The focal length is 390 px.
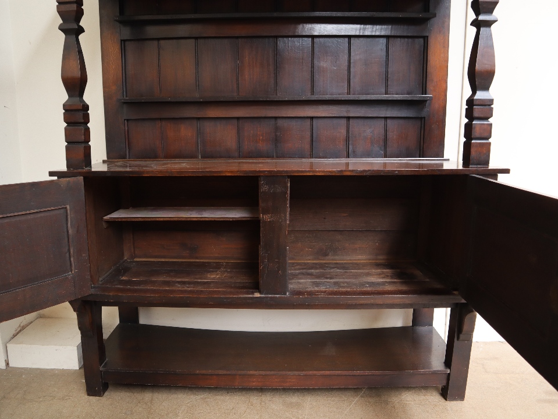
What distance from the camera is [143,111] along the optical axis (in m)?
2.19

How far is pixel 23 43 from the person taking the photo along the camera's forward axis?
2.24 meters

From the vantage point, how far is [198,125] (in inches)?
86.7

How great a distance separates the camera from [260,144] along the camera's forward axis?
2202 mm

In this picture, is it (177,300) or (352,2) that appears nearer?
(177,300)

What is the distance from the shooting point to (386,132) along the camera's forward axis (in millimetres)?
2182

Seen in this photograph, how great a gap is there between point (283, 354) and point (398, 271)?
0.75 m

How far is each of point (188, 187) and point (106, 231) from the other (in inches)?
19.4

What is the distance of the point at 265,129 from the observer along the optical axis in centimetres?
219

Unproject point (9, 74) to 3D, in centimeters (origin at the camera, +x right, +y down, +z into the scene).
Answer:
(-157, -78, 223)

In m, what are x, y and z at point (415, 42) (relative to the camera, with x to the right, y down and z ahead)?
(0.75, -0.92, 2.13)

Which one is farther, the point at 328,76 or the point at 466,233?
the point at 328,76

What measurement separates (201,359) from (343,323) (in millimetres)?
931

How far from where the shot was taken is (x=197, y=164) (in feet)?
6.29

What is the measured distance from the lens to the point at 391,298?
174cm

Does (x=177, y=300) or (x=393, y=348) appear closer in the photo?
(x=177, y=300)

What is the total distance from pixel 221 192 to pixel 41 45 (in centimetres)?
136

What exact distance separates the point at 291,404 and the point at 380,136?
1.50m

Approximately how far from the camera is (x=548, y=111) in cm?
228

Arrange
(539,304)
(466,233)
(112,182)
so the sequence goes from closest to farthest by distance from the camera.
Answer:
(539,304) < (466,233) < (112,182)

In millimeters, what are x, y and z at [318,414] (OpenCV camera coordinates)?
(190, 985, 1863)

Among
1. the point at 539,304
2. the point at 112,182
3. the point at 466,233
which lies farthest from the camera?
the point at 112,182

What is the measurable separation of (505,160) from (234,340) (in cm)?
193
